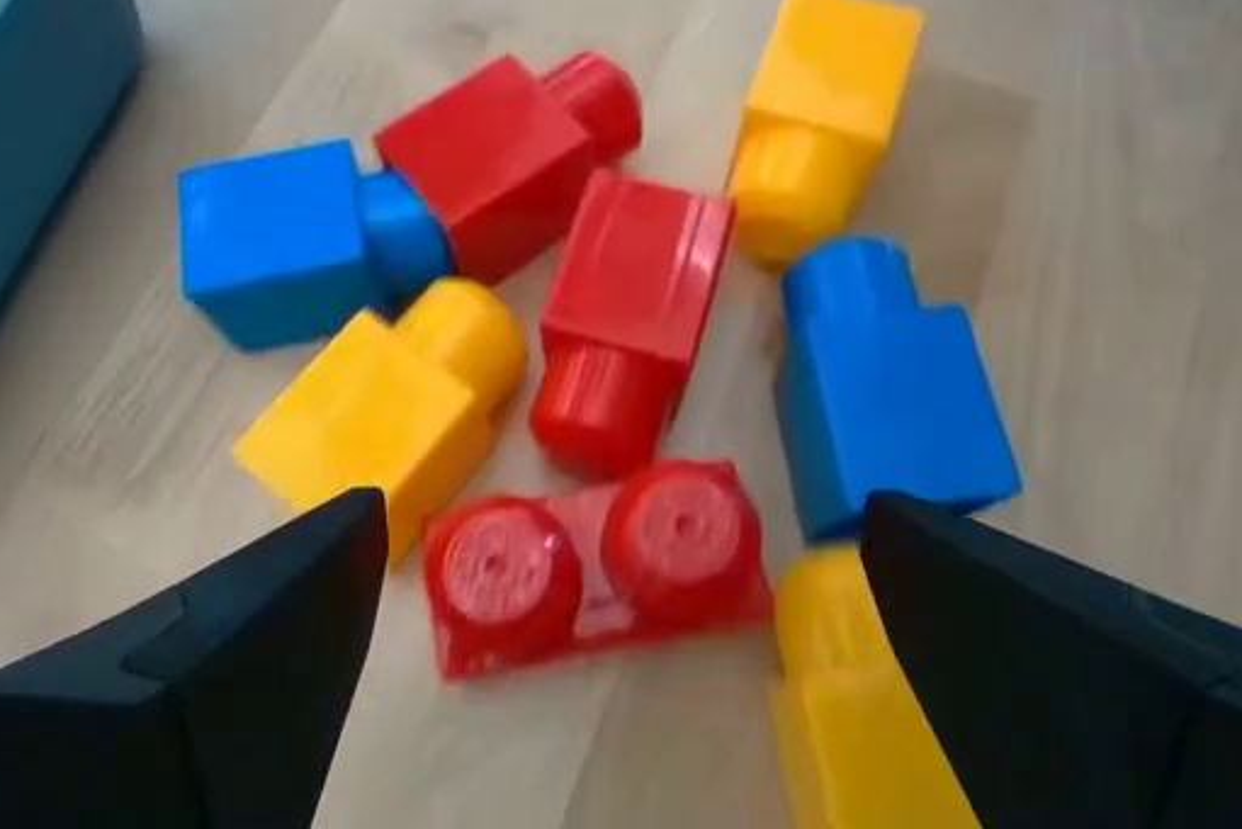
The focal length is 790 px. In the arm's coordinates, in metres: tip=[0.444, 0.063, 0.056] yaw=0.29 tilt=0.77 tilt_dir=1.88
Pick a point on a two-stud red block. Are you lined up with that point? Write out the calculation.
Two-stud red block: pixel (594, 560)
Spot straight below the gripper: (613, 573)
Offset right in the picture: about -0.003 m
Offset up in the picture: about 0.004 m
Picture right, in the arm's axes = (cos(yaw), sin(yaw)) = (cos(0.29), sin(0.29)) = (0.958, 0.286)
Picture up, in the arm's axes = (-sin(yaw), cos(yaw)) = (-0.286, 0.958)
Move = offset right * picture right + offset up * picture up = -0.003 * (0.958, 0.286) + 0.004 * (-0.286, 0.958) = (-0.004, 0.003) m
New position = tip + move = (0.444, 0.063) + (-0.004, 0.003) = (0.440, 0.066) m
Distance to move = sqrt((-0.004)^2 + 0.003^2) = 0.005 m
Lined up (within 0.02 m)? 0.005 < 0.02, so yes
